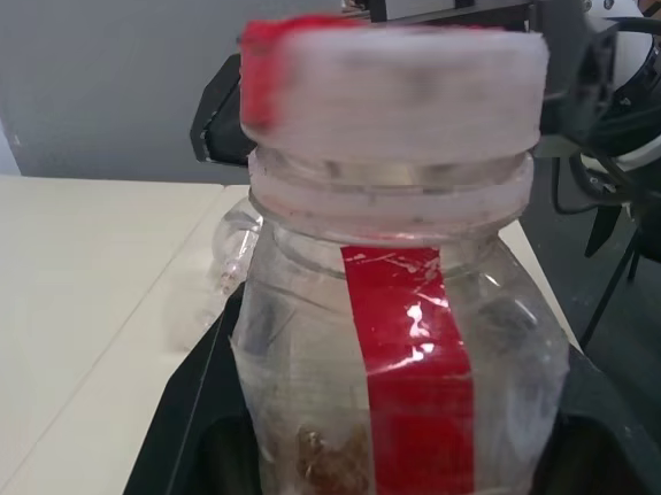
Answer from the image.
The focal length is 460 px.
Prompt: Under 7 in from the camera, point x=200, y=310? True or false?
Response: false

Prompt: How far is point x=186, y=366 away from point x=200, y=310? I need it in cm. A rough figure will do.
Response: about 38 cm

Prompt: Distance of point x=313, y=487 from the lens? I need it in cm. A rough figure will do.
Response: about 6 cm

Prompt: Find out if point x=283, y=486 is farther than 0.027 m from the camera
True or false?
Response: true

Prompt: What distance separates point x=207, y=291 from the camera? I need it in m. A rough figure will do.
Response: about 0.45 m

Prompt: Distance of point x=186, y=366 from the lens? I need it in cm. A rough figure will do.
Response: about 7 cm

